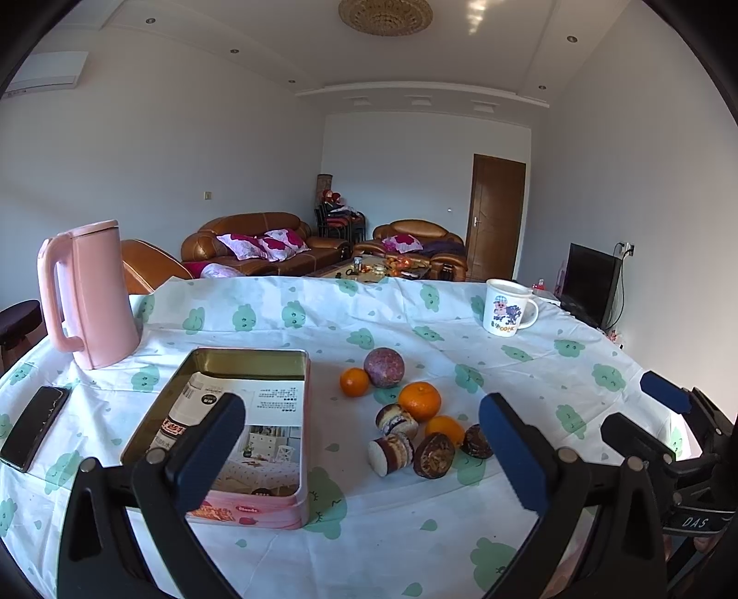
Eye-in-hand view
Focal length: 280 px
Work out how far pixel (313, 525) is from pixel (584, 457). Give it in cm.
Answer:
About 29.3 centimeters
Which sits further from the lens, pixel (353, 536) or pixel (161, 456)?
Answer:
Pixel (353, 536)
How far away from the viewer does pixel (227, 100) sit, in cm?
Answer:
About 223.3 centimeters
